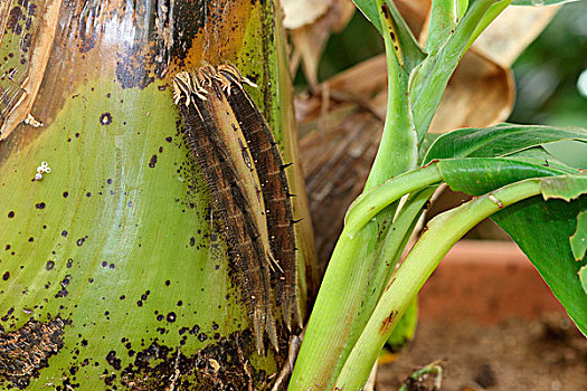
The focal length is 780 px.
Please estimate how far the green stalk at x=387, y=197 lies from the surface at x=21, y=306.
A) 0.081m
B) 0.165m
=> B) 0.165m
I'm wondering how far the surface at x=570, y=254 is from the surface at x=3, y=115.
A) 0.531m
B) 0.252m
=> B) 0.252m
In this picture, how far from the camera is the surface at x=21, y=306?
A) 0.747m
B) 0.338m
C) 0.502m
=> B) 0.338m
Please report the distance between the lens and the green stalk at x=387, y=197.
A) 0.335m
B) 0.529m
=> A) 0.335m
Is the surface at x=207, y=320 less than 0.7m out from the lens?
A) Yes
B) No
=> A) Yes
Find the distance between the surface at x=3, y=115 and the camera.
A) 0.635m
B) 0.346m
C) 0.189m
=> B) 0.346m
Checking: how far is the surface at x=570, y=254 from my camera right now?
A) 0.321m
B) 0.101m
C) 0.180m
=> A) 0.321m
